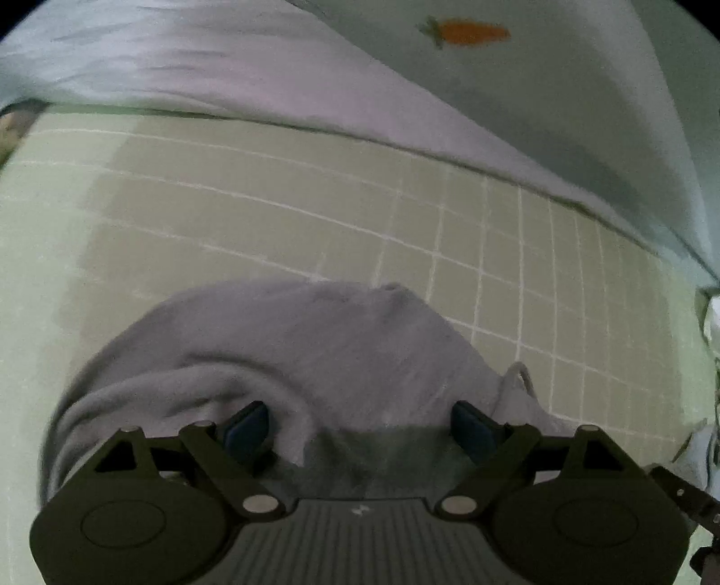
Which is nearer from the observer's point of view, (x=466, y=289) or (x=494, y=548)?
(x=494, y=548)

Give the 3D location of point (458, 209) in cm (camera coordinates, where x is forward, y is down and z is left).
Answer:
(24.4, -9.0, -7.3)

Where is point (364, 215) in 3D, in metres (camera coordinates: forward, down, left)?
(0.227, -0.076, 0.000)

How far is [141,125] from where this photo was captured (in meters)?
0.221

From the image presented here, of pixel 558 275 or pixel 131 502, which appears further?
pixel 558 275

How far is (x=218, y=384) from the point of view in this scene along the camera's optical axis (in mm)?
145

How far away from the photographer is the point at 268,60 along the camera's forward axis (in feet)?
0.690

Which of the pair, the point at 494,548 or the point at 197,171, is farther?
the point at 197,171

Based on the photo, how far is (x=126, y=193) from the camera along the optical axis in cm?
20.1

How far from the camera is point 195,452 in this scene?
7.7 centimetres

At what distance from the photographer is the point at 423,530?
52 mm

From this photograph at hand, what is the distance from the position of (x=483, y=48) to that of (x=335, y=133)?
140mm

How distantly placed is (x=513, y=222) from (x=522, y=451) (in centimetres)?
22.4

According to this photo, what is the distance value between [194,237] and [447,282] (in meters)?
0.173

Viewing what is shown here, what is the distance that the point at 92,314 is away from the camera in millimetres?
171

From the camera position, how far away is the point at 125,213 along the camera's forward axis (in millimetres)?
196

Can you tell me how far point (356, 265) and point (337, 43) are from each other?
18.8 cm

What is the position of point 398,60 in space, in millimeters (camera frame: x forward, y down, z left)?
(207, -210, -27)

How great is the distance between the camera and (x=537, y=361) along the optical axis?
218mm

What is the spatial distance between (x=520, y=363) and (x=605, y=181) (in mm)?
229

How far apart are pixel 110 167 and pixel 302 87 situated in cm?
17.8
